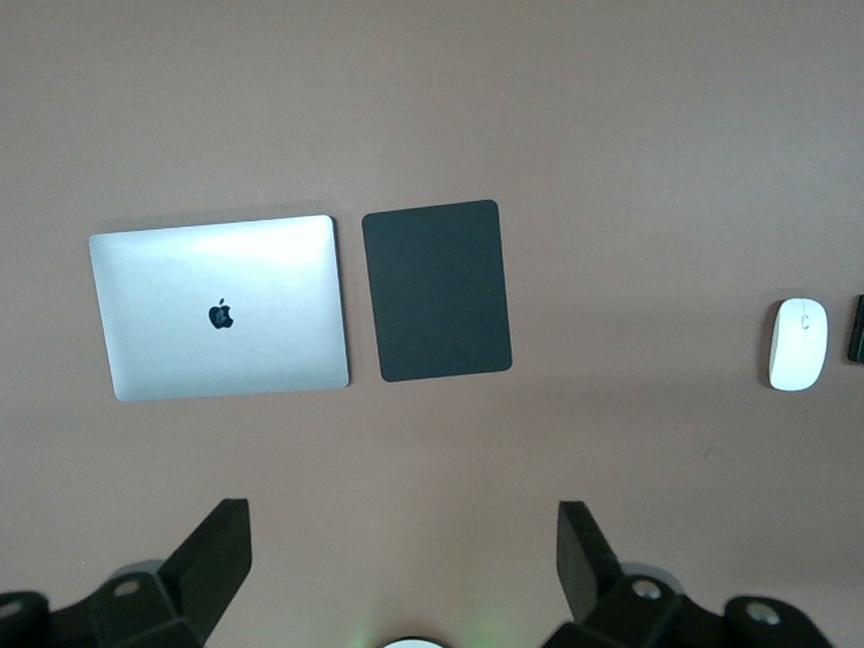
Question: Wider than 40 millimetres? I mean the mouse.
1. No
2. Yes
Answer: 2

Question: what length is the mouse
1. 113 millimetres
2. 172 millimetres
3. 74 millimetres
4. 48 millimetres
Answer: 1

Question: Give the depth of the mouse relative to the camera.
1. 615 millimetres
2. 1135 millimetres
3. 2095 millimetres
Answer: 1

